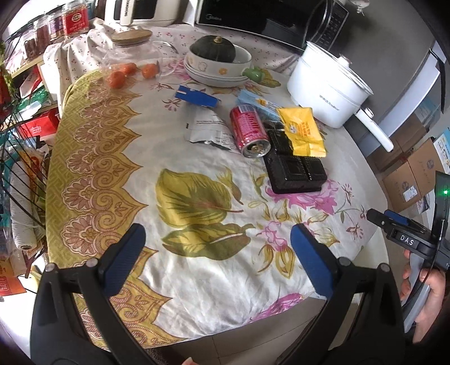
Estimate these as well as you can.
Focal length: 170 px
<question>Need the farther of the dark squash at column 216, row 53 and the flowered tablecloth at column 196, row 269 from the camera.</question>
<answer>the dark squash</answer>
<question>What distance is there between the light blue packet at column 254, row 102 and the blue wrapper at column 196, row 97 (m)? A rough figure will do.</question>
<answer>approximately 0.12 metres</answer>
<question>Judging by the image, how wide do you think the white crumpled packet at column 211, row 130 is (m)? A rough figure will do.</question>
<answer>approximately 0.05 metres</answer>
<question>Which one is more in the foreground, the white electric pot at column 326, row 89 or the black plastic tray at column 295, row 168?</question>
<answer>the black plastic tray</answer>
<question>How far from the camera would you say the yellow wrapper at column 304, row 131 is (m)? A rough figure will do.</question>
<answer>approximately 0.27 metres</answer>
